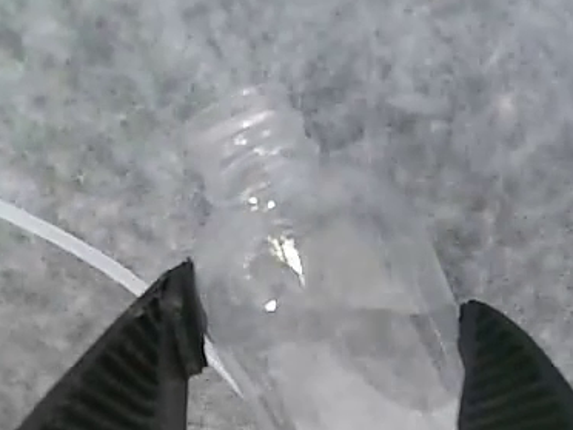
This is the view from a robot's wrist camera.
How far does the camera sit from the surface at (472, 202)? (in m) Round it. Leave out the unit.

0.15

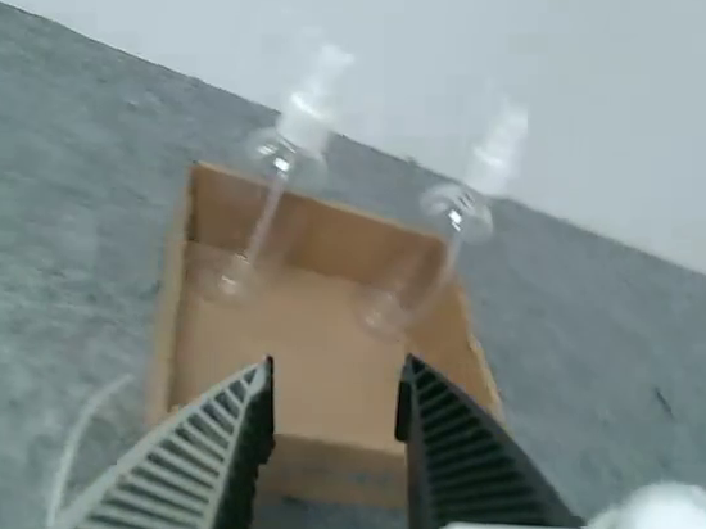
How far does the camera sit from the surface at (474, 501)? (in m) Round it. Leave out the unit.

0.09

